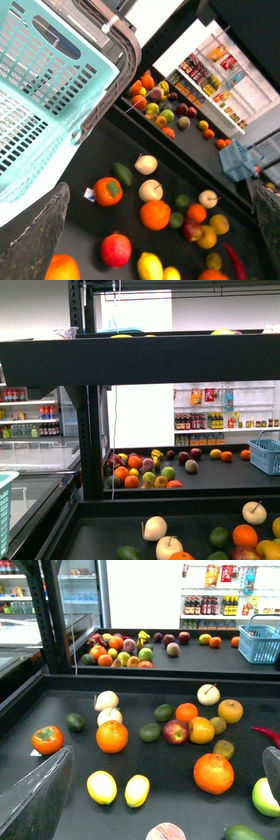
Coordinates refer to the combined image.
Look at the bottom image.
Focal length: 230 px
Quick check: the slimmer lemon at pixel x=137, y=790 wider than 12 cm?
Answer: no
How wide is the apple at pixel x=176, y=731 where the fingers would close on it?
Answer: 7.9 cm
What depth does the camera see the persimmon at pixel x=47, y=740 at?
Answer: 67.9 cm
